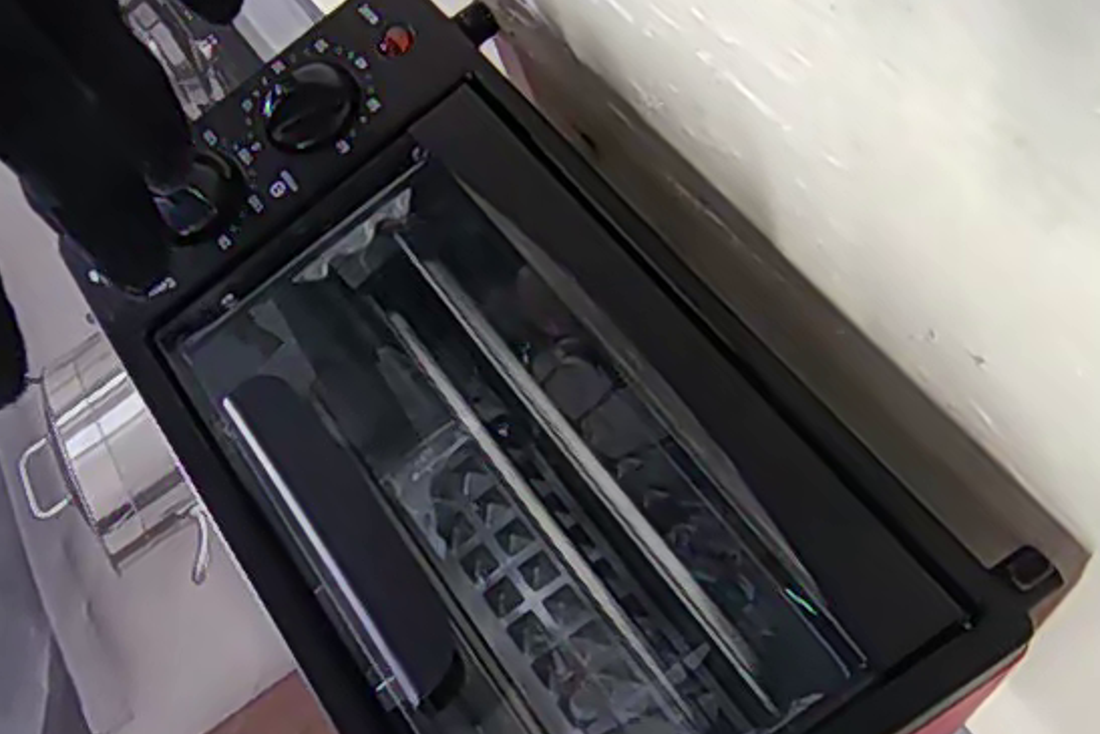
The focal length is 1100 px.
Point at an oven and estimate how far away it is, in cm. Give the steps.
Location: (636, 614)
Endpoints: (308, 680), (710, 292)
Apparent size = √((710 − 308)² + (680 − 292)²) = 559 px
Actual size ≈ 16.9 cm
Depth = focal length × actual size / apparent size = 1100 × 16.9 / 559 = 33.3 cm
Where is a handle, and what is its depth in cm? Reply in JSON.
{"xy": [314, 473], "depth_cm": 34.8}
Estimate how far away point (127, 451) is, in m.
0.774
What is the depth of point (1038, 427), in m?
0.287
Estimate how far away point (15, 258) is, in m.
0.914
